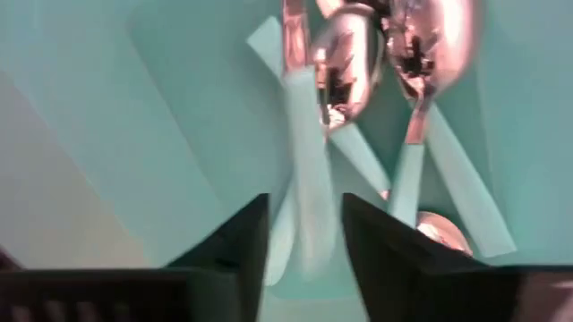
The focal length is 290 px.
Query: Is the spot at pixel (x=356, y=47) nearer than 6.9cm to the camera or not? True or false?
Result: False.
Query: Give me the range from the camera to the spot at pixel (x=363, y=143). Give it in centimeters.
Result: 15.8cm.
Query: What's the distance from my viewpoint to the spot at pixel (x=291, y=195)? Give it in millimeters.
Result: 180mm.
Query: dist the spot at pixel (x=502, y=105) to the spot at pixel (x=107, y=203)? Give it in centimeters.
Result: 26.9cm.
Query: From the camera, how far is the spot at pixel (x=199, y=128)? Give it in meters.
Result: 0.182m.
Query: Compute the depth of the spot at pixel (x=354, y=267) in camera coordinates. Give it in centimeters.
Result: 9.4cm.
